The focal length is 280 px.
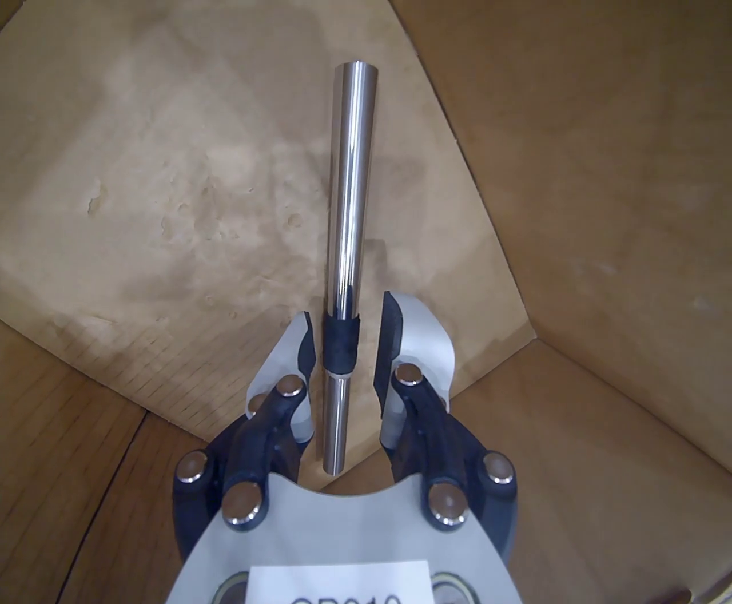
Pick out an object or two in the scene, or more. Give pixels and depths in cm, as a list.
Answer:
- steel rod [349,171]: 13.8 cm

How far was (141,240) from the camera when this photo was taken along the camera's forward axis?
14.5 cm

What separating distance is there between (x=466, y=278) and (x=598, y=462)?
0.145 m

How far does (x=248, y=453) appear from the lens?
0.071 m

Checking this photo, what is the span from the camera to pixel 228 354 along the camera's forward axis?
0.186 metres

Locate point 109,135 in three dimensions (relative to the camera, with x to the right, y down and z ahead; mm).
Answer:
(-119, -78, 125)

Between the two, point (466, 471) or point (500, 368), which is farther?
point (500, 368)

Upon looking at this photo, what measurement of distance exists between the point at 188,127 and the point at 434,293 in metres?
0.174

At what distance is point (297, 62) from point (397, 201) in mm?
87

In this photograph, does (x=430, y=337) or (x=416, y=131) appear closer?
(x=430, y=337)

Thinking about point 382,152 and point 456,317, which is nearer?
point 382,152

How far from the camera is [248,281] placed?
0.554ft

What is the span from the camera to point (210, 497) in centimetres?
6.9

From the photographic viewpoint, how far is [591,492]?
15.8 cm

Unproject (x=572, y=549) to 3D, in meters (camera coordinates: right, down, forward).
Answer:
(0.122, 0.142, 0.144)

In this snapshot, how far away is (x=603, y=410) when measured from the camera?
184mm

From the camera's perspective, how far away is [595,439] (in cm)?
17.6

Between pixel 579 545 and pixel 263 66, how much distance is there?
305 mm
